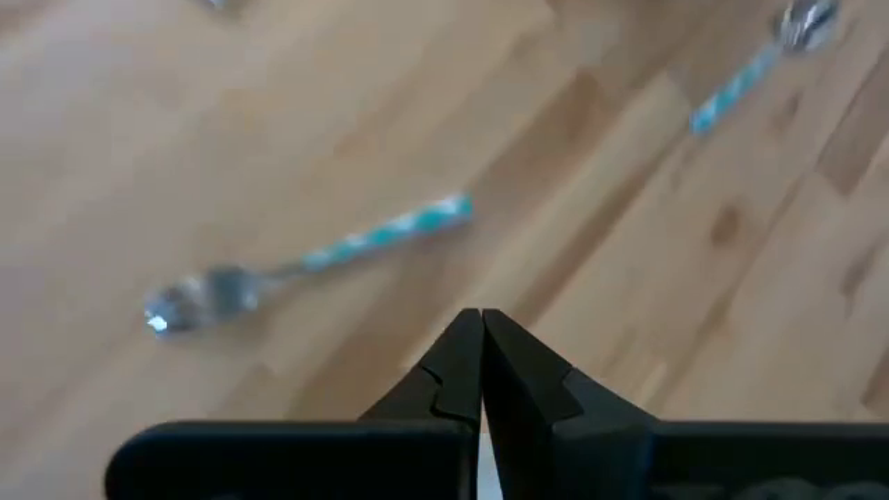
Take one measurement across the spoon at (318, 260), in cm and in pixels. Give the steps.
Actual span ≈ 18.2 cm
Edge pixels: (146, 318), (472, 210)
Apparent span = sqrt((472 - 146)^2 + (318 - 210)^2) = 343 px
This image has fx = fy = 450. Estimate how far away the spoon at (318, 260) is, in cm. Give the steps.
Depth = focal length * actual span / apparent span = 450 * 18.2 / 343 = 23.9 cm
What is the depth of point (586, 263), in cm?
29.1
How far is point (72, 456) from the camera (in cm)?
21.0
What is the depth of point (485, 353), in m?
0.09
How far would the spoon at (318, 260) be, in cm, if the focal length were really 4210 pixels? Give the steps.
Depth = focal length * actual span / apparent span = 4210 * 18.2 / 343 = 223.4 cm
